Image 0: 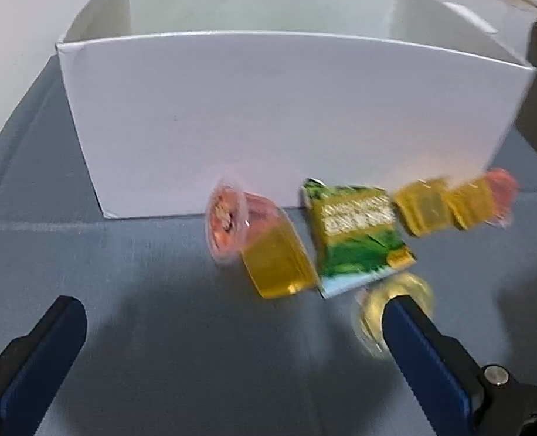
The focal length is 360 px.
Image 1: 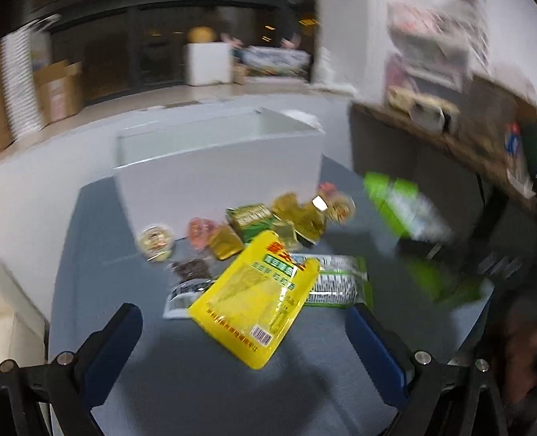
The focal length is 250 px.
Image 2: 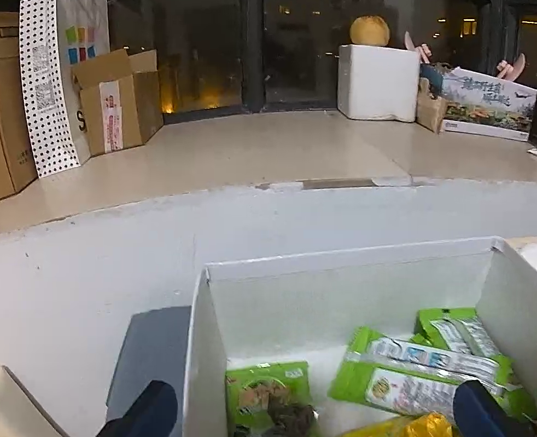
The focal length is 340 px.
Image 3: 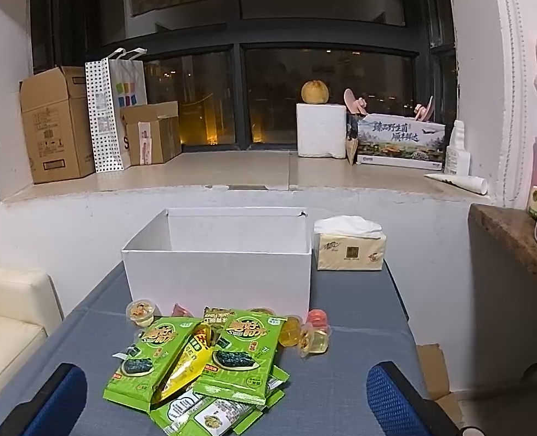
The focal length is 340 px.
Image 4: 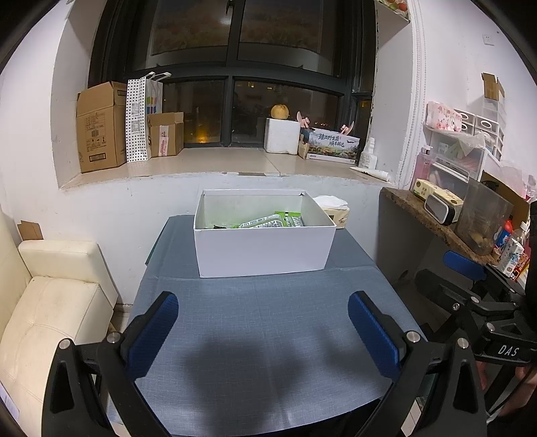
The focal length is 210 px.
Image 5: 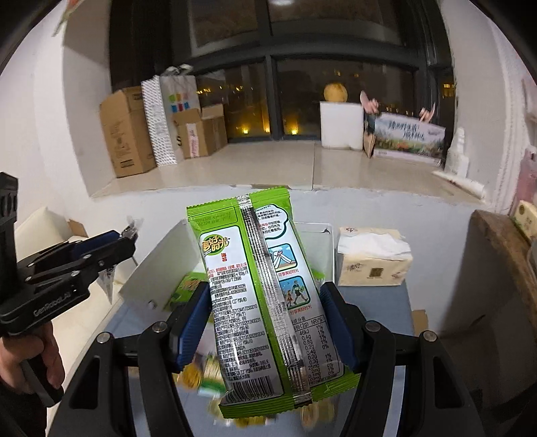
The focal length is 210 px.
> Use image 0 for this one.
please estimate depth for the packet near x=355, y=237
Approximately 0.205 m.
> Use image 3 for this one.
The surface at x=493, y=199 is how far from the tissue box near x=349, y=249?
Approximately 0.467 m.
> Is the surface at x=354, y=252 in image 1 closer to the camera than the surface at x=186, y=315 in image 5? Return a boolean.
False
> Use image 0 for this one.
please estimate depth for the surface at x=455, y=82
Approximately 0.176 m.
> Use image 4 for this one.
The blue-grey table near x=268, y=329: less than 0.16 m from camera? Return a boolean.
False
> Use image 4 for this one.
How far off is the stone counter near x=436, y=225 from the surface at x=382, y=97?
Approximately 0.692 m.
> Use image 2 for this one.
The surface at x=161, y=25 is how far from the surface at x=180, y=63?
Approximately 0.133 m.
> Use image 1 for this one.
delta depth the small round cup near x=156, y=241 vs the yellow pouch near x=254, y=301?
Approximately 0.057 m.
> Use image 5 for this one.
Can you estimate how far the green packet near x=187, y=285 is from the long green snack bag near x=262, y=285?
Approximately 0.315 m.
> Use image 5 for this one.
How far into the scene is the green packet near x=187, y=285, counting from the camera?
Approximately 0.379 m.
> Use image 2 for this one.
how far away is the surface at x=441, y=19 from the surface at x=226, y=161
Approximately 0.820 m.
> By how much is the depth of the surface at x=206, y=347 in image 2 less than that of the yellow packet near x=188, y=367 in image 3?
0.135 m.
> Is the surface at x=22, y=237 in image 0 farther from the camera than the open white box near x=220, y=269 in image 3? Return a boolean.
False
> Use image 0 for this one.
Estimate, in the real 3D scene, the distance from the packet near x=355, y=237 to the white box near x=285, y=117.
Approximately 0.080 m.
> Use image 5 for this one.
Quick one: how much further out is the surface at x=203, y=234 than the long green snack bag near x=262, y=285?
Approximately 0.025 m.
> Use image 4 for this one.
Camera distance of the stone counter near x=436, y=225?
Approximately 0.509 m.
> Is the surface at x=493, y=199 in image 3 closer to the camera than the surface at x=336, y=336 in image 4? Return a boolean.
False
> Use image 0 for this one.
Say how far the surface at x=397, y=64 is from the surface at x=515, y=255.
Approximately 0.182 m.
